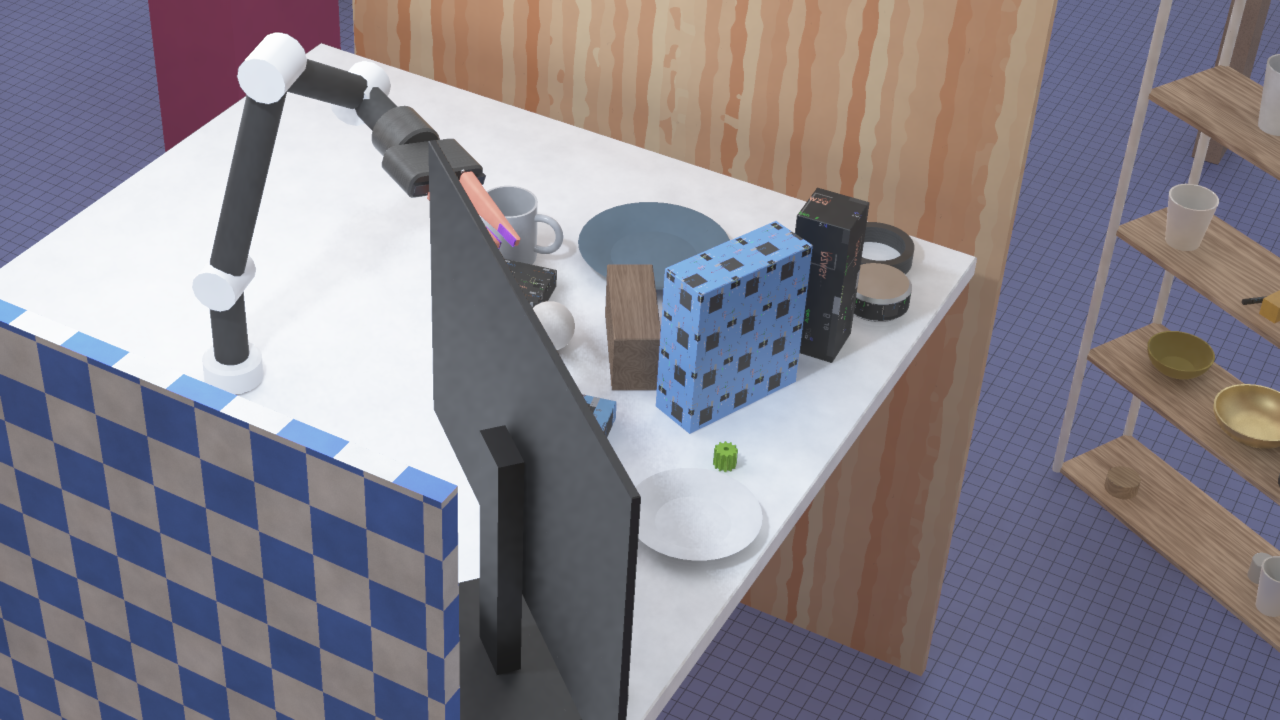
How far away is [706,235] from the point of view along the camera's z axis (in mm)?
2574

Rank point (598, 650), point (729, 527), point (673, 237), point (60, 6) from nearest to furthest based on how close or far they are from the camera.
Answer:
point (598, 650)
point (729, 527)
point (673, 237)
point (60, 6)

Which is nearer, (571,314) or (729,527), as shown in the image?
(729,527)

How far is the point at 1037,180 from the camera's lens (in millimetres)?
4384

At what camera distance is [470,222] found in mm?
1824

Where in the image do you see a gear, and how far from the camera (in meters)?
[725, 456], 2.216 meters

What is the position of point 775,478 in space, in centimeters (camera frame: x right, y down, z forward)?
(15.1, 13.2, 222.5)

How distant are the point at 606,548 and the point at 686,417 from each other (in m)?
0.667

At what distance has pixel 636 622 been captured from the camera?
203.8 cm

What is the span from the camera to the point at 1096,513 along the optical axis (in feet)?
11.559

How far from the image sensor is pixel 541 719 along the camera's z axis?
191.5 centimetres

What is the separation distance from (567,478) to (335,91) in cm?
66.1

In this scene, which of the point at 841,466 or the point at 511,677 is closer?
the point at 511,677

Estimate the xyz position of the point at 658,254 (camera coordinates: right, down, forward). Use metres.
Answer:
(0.024, -0.135, 2.551)

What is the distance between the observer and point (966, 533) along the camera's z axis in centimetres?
346.5

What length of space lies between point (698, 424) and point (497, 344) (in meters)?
0.510

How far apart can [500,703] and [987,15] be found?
1.118 m

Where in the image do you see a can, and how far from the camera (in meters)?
[882,293], 2.454 meters

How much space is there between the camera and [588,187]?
2.674 meters
